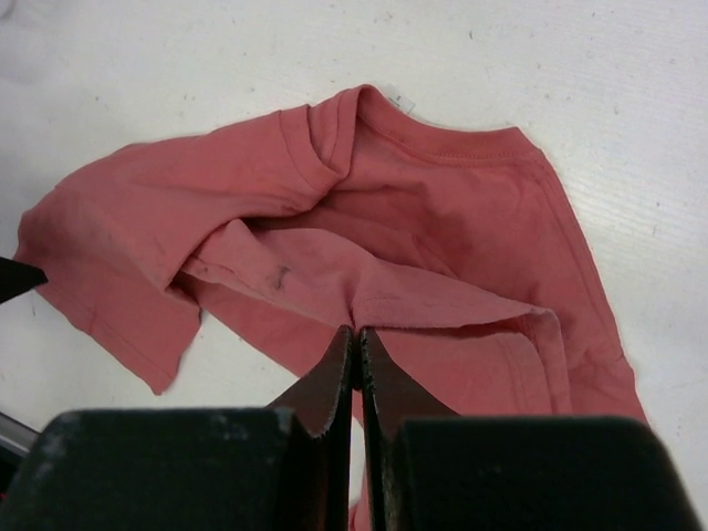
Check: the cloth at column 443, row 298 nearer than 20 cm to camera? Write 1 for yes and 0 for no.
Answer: 0
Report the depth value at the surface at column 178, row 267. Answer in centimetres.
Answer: 29.0 cm.
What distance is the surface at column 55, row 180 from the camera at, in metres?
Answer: 0.389 m.
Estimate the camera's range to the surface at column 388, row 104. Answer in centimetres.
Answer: 29.7 cm.
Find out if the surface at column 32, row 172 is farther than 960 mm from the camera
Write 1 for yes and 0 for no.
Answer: 0
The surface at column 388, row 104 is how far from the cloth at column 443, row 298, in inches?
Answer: 5.4 in.
